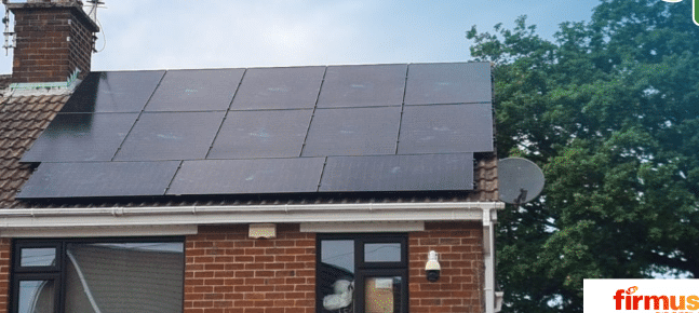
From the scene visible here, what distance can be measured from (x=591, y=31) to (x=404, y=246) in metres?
21.2

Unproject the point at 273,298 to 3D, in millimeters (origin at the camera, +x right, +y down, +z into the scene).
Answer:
(-898, 1687, 14479)

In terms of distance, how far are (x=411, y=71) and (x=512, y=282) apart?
13.5m

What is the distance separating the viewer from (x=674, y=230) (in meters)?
29.5

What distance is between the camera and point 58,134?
55.5 feet

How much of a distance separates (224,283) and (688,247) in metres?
19.6

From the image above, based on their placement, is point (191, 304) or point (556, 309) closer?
point (191, 304)

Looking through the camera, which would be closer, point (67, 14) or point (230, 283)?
point (230, 283)

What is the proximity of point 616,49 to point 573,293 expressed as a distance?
23.3 feet

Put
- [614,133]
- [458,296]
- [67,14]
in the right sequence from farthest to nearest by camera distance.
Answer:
[614,133] → [67,14] → [458,296]

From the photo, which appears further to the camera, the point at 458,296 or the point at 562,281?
the point at 562,281

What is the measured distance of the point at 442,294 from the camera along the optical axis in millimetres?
14195

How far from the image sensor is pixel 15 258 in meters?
15.0

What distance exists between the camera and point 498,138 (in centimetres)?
3271

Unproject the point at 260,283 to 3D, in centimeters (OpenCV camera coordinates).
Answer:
(-105, 151, 1451)

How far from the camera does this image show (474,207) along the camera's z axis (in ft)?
46.0

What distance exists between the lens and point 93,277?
14947 mm

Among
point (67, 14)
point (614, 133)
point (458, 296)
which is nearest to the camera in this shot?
point (458, 296)

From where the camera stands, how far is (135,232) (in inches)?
585

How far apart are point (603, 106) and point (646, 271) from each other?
4.34 m

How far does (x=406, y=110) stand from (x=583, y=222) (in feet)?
43.2

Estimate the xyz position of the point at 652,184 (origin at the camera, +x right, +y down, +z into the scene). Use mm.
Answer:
(7359, 670, 29508)

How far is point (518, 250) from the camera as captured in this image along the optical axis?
100 feet
